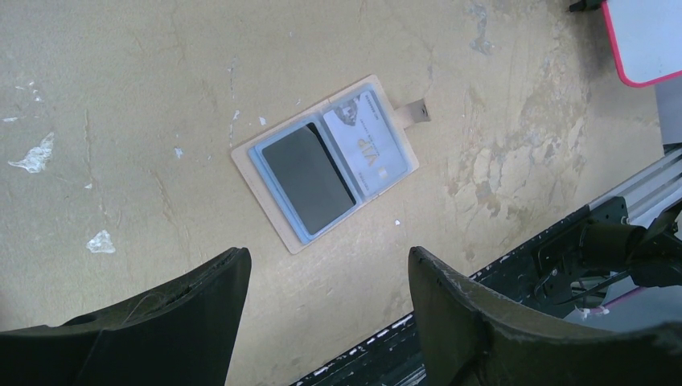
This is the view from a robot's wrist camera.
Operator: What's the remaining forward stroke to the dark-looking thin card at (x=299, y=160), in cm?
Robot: About 14.2 centimetres
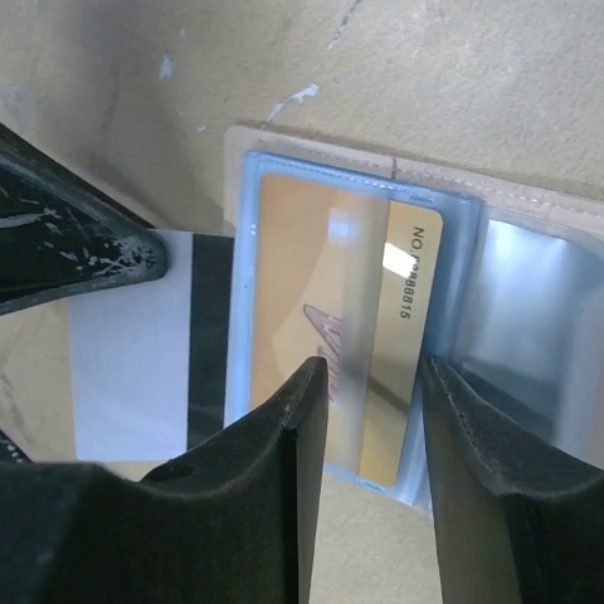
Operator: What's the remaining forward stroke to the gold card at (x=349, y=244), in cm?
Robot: About 2.7 centimetres
